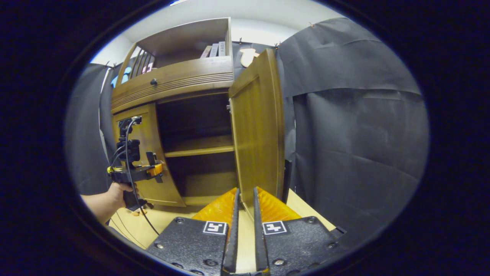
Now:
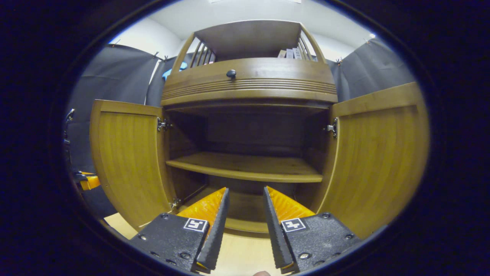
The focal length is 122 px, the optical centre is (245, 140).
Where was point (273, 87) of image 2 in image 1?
[181, 86]
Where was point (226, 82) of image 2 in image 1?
[151, 88]
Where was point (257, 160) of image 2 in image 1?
[189, 143]
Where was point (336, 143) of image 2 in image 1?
[232, 119]
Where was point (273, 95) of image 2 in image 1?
[181, 92]
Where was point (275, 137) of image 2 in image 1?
[204, 122]
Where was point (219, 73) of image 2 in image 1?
[147, 81]
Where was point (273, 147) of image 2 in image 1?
[203, 130]
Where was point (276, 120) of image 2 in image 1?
[202, 107]
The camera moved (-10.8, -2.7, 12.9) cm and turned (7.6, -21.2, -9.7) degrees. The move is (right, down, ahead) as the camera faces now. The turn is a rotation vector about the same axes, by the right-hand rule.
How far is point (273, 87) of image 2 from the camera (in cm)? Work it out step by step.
In image 1: (181, 86)
Lens distortion: too large to triangulate
Depth ≈ 26.6 cm
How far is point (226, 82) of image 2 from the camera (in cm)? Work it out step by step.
In image 1: (151, 88)
Lens distortion: too large to triangulate
Depth ≈ 28.9 cm
